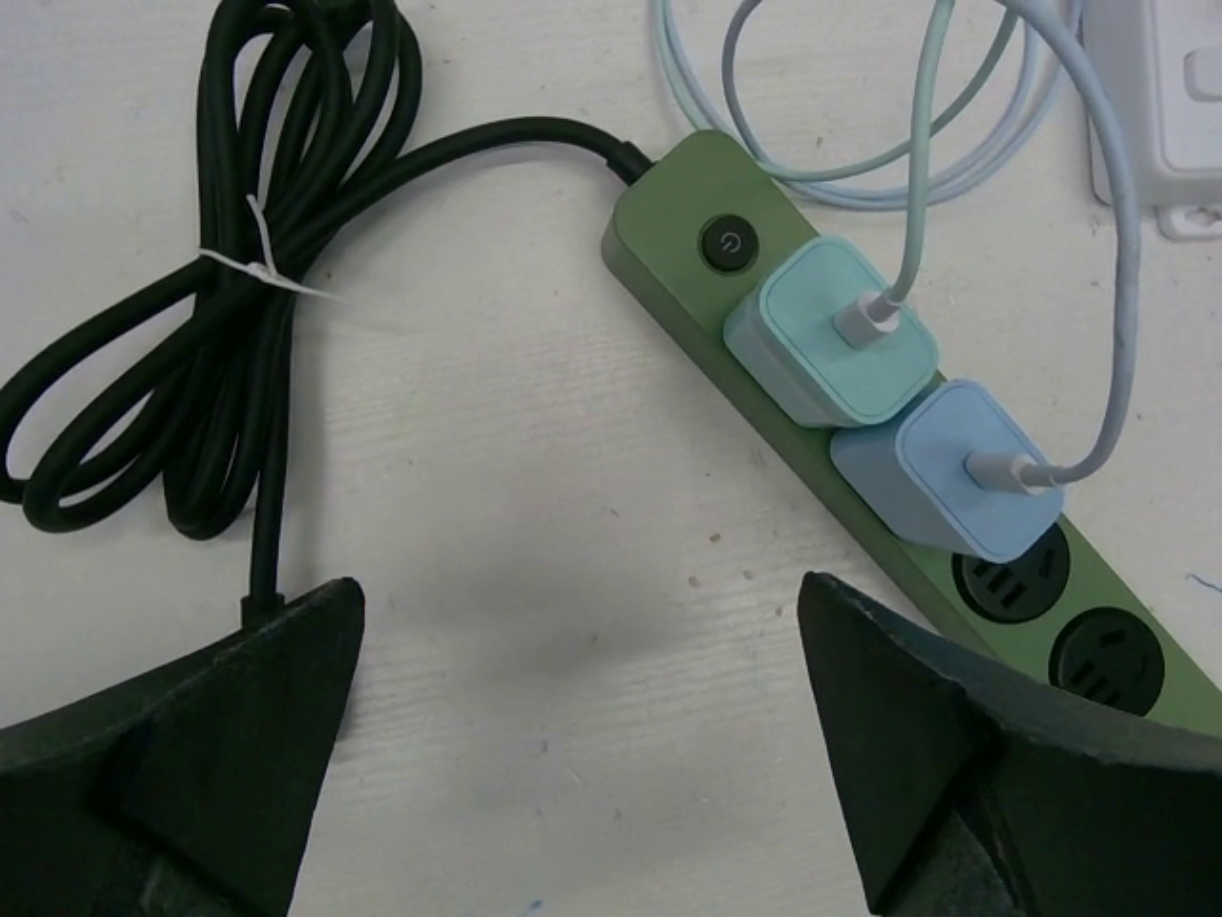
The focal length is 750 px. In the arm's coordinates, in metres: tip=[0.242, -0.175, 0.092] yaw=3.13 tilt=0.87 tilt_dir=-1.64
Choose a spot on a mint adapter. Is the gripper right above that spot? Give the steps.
Mint adapter: pixel (837, 335)
Spot straight below the gripper: (573, 551)
Gap right in the picture ≈ 0.057 m
Gap up in the picture ≈ 0.055 m
Picture right, in the arm's axes = (cos(yaw), sin(yaw)) = (cos(3.13), sin(3.13)) = (-1.000, 0.012)
Picture up, in the arm's axes = (-sin(yaw), cos(yaw)) = (-0.012, -1.000)
Move = gap right × picture right + gap up × picture up = 0.057 × (-1.000, 0.012) + 0.055 × (-0.012, -1.000) = (-0.058, -0.054) m
New position = tip + move = (0.242, -0.175) + (-0.058, -0.054) = (0.184, -0.229) m
Length of the move = √((-0.058)² + (-0.054)²) = 0.079 m
Lined up (within 0.02 m)? 0.079 ≥ 0.02, so no
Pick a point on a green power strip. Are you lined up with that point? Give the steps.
Green power strip: pixel (669, 182)
Spot straight below the gripper: (573, 551)
Gap right in the picture ≈ 0.025 m
Gap up in the picture ≈ 0.104 m
Picture right, in the arm's axes = (cos(yaw), sin(yaw)) = (cos(3.13), sin(3.13)) = (-1.000, 0.012)
Picture up, in the arm's axes = (-sin(yaw), cos(yaw)) = (-0.012, -1.000)
Move = gap right × picture right + gap up × picture up = 0.025 × (-1.000, 0.012) + 0.104 × (-0.012, -1.000) = (-0.026, -0.104) m
New position = tip + move = (0.242, -0.175) + (-0.026, -0.104) = (0.216, -0.279) m
Length of the move = √((-0.026)² + (-0.104)²) = 0.107 m
Lined up (within 0.02 m)? 0.107 ≥ 0.02, so no
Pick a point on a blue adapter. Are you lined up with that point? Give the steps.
Blue adapter: pixel (949, 469)
Spot straight below the gripper: (573, 551)
Gap right in the picture ≈ 0.083 m
Gap up in the picture ≈ 0.025 m
Picture right, in the arm's axes = (cos(yaw), sin(yaw)) = (cos(3.13), sin(3.13)) = (-1.000, 0.012)
Picture up, in the arm's axes = (-sin(yaw), cos(yaw)) = (-0.012, -1.000)
Move = gap right × picture right + gap up × picture up = 0.083 × (-1.000, 0.012) + 0.025 × (-0.012, -1.000) = (-0.083, -0.024) m
New position = tip + move = (0.242, -0.175) + (-0.083, -0.024) = (0.159, -0.199) m
Length of the move = √((-0.083)² + (-0.024)²) = 0.086 m
Lined up (within 0.02 m)? 0.086 ≥ 0.02, so no
